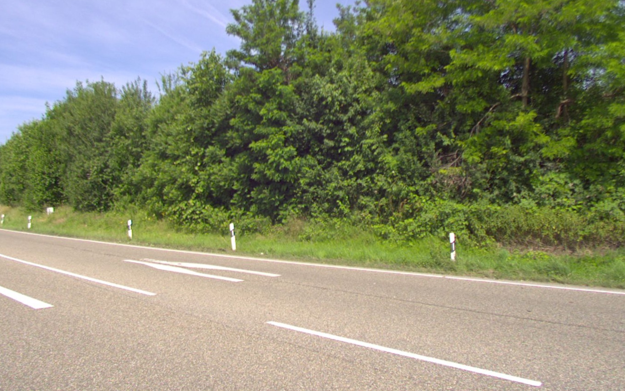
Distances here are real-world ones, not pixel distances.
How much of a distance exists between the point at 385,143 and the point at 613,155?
22.3 ft

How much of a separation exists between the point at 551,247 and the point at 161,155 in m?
19.2

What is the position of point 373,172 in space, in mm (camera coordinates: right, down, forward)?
(2214, -847, 17446)

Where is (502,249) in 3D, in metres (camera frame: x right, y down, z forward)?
(5.26, 1.48, 13.53)

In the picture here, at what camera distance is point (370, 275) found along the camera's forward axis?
11.0m

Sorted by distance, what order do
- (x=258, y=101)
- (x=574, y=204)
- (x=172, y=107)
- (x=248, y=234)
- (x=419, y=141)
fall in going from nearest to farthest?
(x=574, y=204) → (x=419, y=141) → (x=258, y=101) → (x=248, y=234) → (x=172, y=107)

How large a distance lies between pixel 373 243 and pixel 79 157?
24.0m

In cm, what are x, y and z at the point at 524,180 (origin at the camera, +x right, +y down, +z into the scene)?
(655, -44, 1511)

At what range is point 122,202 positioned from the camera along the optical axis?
28084mm

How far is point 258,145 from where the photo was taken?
18.2m

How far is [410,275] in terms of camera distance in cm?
1119

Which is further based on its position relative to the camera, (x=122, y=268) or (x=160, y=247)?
(x=160, y=247)

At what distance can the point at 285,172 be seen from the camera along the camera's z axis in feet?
61.6

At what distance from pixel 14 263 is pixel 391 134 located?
12791 mm

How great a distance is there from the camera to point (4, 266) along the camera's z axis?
1106 centimetres

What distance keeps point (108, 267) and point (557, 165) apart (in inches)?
534

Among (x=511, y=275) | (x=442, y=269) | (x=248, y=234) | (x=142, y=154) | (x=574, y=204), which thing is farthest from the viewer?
(x=142, y=154)

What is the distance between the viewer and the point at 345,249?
13.9 meters

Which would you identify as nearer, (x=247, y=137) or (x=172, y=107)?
(x=247, y=137)

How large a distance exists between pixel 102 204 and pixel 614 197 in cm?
2807

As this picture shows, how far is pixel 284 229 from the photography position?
18560 mm

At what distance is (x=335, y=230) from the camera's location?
680 inches

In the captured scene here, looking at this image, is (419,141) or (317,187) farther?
(317,187)
